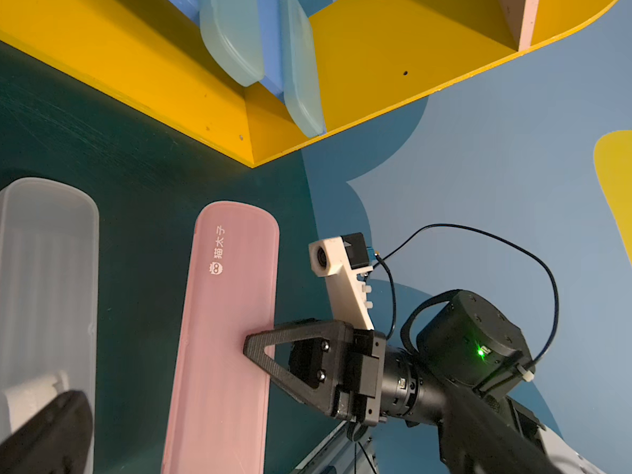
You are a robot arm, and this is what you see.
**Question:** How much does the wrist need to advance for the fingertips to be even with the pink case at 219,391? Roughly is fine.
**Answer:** ~119 millimetres

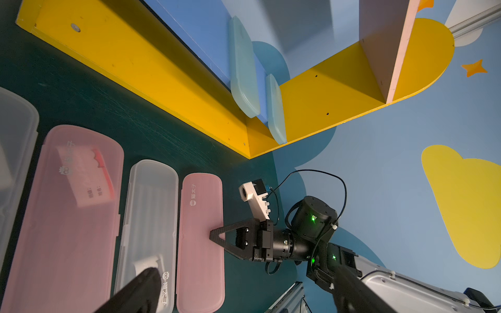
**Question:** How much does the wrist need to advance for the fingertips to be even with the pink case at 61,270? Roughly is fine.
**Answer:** ~50 millimetres

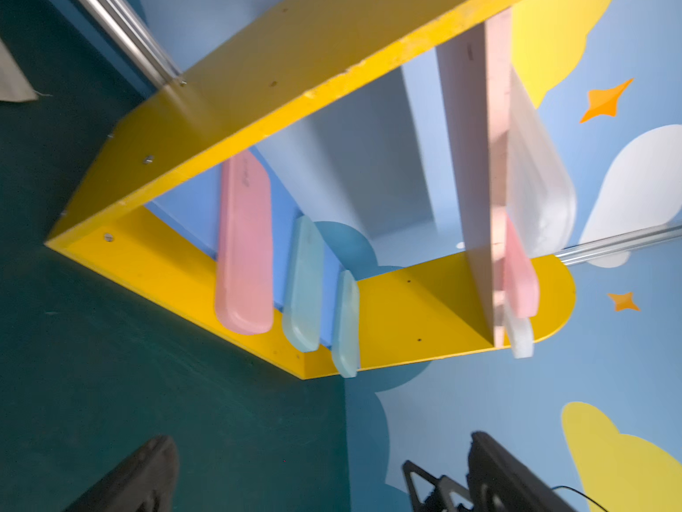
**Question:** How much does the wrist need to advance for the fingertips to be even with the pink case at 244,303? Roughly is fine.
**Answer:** ~187 millimetres

